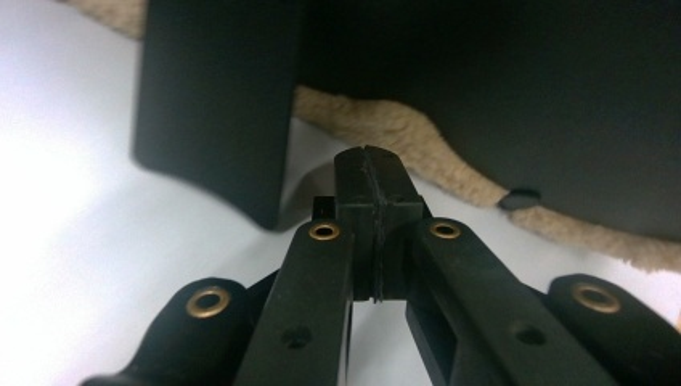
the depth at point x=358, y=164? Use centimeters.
10.9 cm

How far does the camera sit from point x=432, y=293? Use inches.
2.8 in

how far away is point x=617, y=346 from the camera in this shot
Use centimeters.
5.3 cm

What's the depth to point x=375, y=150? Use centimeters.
12.5 cm

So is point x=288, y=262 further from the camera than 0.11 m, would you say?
no

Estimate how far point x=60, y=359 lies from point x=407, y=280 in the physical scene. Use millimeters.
114 mm

